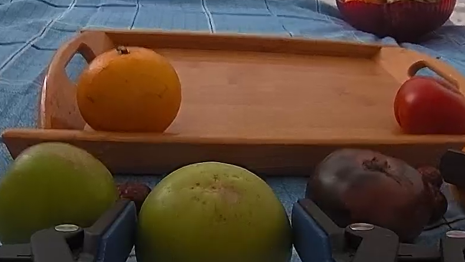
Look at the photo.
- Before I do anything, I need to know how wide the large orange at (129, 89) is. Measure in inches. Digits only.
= 2.6
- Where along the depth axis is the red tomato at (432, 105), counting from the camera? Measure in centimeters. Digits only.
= 29.0
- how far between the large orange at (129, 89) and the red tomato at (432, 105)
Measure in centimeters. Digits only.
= 20.9
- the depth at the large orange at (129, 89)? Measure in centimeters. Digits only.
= 25.4
